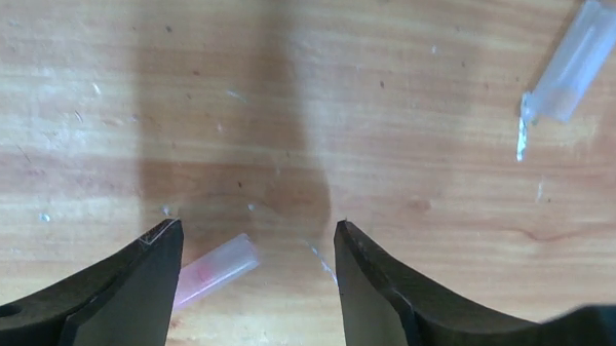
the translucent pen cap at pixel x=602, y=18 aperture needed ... 1.5 cm
